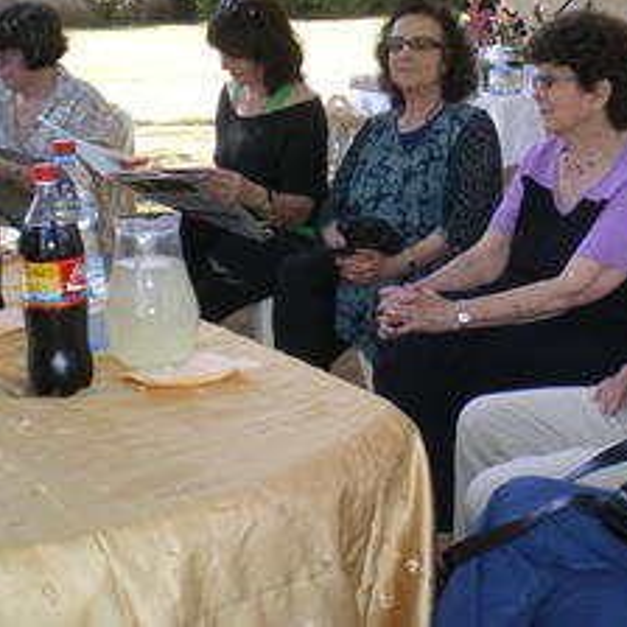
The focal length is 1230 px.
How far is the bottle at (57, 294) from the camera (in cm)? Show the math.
Edge pixels: (48, 163), (61, 397)
True size ≈ 33.6 cm
Size in the image = √((61 − 48)² + (397 − 163)²) = 234 px
Distance = focal length × true size ÷ size in the image = 1230 × 33.6 ÷ 234 = 176.6 cm
